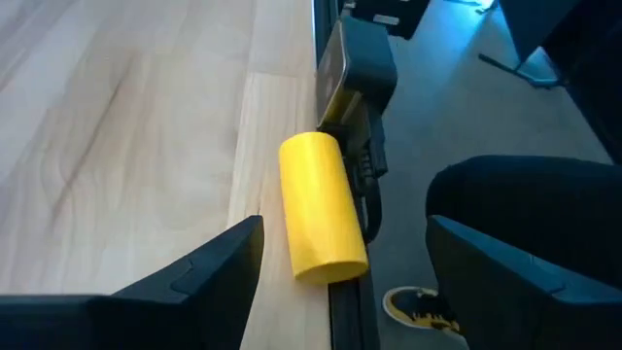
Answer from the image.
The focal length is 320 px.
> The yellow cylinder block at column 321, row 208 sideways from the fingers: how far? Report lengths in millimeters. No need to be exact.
left by 7 millimeters
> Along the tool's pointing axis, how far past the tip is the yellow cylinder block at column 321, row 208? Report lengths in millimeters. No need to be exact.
14 millimeters
